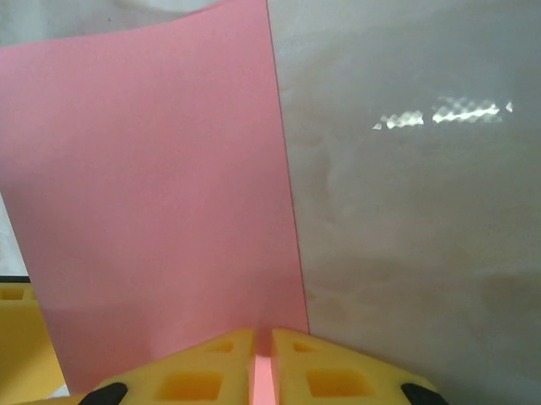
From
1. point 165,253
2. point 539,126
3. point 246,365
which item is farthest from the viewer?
point 165,253

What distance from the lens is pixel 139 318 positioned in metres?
0.100

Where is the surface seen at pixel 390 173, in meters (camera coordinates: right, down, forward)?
(0.020, -0.005, 0.062)

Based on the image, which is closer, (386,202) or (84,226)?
(386,202)

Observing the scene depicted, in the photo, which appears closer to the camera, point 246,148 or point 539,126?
point 539,126

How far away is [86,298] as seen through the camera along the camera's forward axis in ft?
0.330

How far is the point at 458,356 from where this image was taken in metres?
0.064

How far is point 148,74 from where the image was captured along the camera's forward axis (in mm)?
82

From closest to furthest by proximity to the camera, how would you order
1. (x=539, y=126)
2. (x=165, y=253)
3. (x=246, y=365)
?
(x=539, y=126) → (x=246, y=365) → (x=165, y=253)

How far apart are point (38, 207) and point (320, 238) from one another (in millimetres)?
77

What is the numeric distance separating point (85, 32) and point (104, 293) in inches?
2.88

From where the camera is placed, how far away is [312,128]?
68 millimetres

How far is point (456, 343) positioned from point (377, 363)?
0.049 feet

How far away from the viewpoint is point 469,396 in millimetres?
65

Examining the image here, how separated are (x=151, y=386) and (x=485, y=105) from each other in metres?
0.069

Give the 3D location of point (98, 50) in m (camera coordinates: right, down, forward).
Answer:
(-0.041, -0.037, 0.087)

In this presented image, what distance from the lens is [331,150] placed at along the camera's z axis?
6.7 cm

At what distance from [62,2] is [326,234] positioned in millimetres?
100

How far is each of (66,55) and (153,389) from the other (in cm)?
8.0

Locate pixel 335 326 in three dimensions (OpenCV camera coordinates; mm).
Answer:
(14, 27, 78)

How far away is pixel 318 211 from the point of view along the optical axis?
0.238 ft

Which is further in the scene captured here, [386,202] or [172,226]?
[172,226]

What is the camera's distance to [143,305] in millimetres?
98
